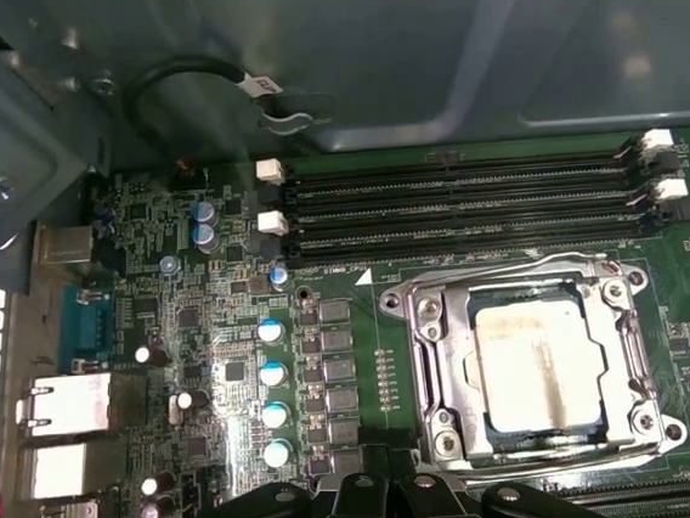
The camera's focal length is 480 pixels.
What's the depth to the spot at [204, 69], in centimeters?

14.3 cm.

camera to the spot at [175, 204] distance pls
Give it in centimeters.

19.4 cm.

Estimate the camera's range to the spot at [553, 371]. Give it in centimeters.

16.6 cm.

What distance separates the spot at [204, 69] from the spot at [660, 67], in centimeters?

15.4 cm.

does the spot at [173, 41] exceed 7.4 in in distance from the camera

No.

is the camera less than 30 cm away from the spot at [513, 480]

Yes.

